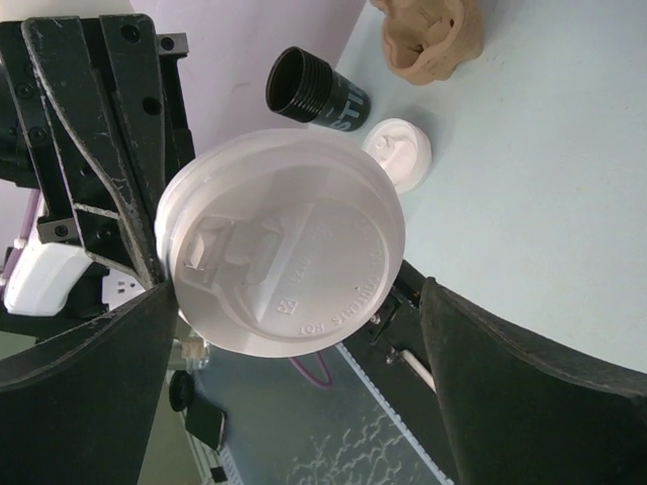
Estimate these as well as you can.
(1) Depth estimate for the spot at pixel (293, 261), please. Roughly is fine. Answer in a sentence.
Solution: The camera is 0.14m from the spot at pixel (293, 261).
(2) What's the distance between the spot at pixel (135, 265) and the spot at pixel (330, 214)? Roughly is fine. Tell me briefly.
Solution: Straight line: 0.08m.
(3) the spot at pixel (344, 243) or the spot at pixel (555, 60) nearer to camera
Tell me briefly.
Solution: Looks like the spot at pixel (344, 243).
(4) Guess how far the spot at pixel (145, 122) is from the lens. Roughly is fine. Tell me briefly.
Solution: Roughly 0.17m.
